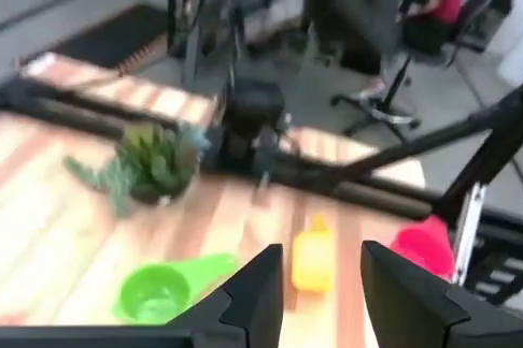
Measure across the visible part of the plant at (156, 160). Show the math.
Actual size ~ 17.1 cm
Edge pixels: (96, 189), (204, 137)
Size in pixels = sqrt((204 - 96)**2 + (189 - 137)**2) = 120 px
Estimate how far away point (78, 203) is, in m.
0.453
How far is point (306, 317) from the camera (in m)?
0.423
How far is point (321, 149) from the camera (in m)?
0.683
